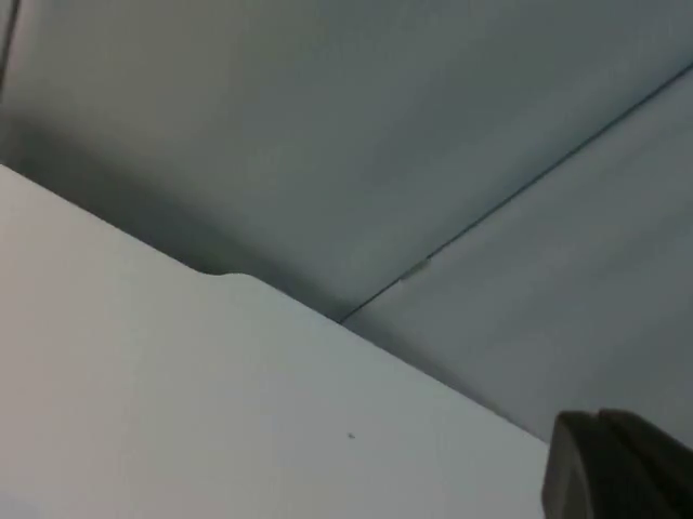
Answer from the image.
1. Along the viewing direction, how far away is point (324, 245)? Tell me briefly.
Somewhere near 664 mm.
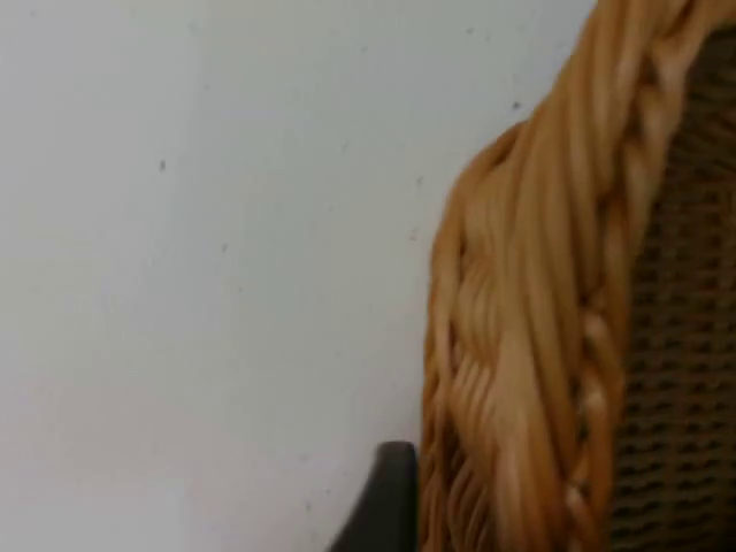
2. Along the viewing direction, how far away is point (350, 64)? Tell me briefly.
Somewhere near 144 mm.
